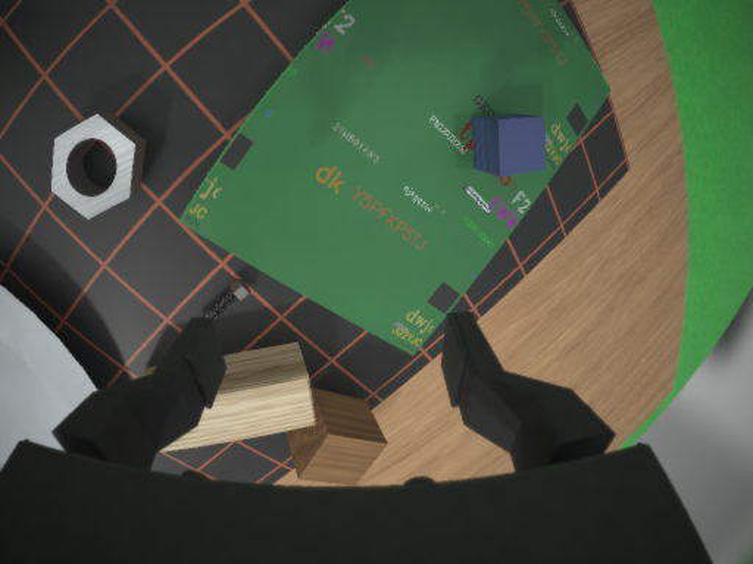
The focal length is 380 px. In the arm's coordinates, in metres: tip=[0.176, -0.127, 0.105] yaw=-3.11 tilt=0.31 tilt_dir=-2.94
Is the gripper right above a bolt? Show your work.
Bolt: pixel (228, 298)
Going straight down, the gripper lands at: (288, 247)
Offset right in the picture ≈ -0.032 m
Offset up in the picture ≈ -0.026 m
Picture right, in the arm's axes = (cos(yaw), sin(yaw)) = (cos(-3.11), sin(-3.11)) = (-1.000, -0.032)
Picture up, in the arm's axes = (-sin(yaw), cos(yaw)) = (0.032, -1.000)
Move = offset right · picture right + offset up · picture up = -0.032 · (-1.000, -0.032) + (-0.026) · (0.032, -1.000) = (0.031, 0.027) m
Goal = tip + move = (0.176, -0.127) + (0.031, 0.027) = (0.207, -0.100) m
Length of the move = √(0.031² + 0.027²) = 0.041 m
Lined up (within 0.02 m)? 0.041 ≥ 0.02, so no
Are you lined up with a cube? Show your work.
Cube: pixel (337, 439)
Going straight down, the gripper lands at: (288, 247)
Offset right in the picture ≈ 0.010 m
Offset up in the picture ≈ -0.106 m
Picture right, in the arm's axes = (cos(yaw), sin(yaw)) = (cos(-3.11), sin(-3.11)) = (-1.000, -0.032)
Picture up, in the arm's axes = (-sin(yaw), cos(yaw)) = (0.032, -1.000)
Move = offset right · picture right + offset up · picture up = 0.010 · (-1.000, -0.032) + (-0.106) · (0.032, -1.000) = (-0.013, 0.106) m
Goal = tip + move = (0.176, -0.127) + (-0.013, 0.106) = (0.163, -0.021) m
Length of the move = √((-0.013)² + 0.106²) = 0.107 m
Lined up (within 0.02 m)? 0.107 ≥ 0.02, so no
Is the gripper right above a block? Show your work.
Block: pixel (255, 398)
Going straight down, the gripper lands at: (288, 247)
Offset right in the picture ≈ -0.028 m
Offset up in the picture ≈ -0.071 m
Picture right, in the arm's axes = (cos(yaw), sin(yaw)) = (cos(-3.11), sin(-3.11)) = (-1.000, -0.032)
Picture up, in the arm's axes = (-sin(yaw), cos(yaw)) = (0.032, -1.000)
Move = offset right · picture right + offset up · picture up = -0.028 · (-1.000, -0.032) + (-0.071) · (0.032, -1.000) = (0.026, 0.072) m
Goal = tip + move = (0.176, -0.127) + (0.026, 0.072) = (0.202, -0.055) m
Length of the move = √(0.026² + 0.072²) = 0.077 m
Lined up (within 0.02 m)? 0.077 ≥ 0.02, so no
